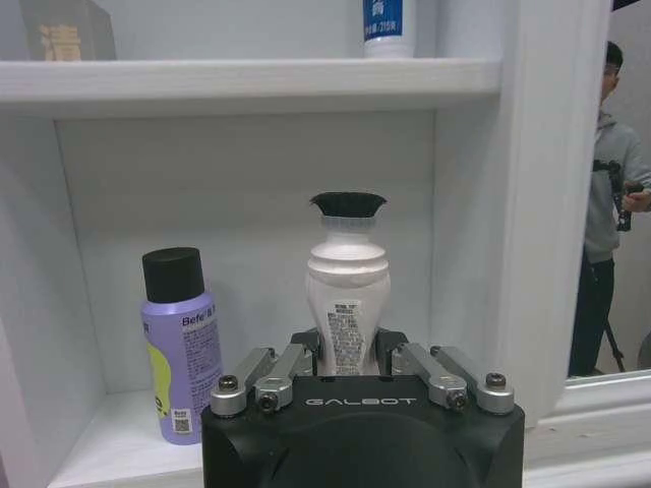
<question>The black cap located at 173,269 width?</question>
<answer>Approximately 3.3 cm</answer>
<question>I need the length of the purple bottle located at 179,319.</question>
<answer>Approximately 12.3 cm</answer>
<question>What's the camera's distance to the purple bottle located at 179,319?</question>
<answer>Approximately 23.4 cm</answer>
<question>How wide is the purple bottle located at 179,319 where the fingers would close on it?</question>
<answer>Approximately 4.1 cm</answer>
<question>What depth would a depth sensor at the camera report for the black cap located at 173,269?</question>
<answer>Approximately 23.4 cm</answer>
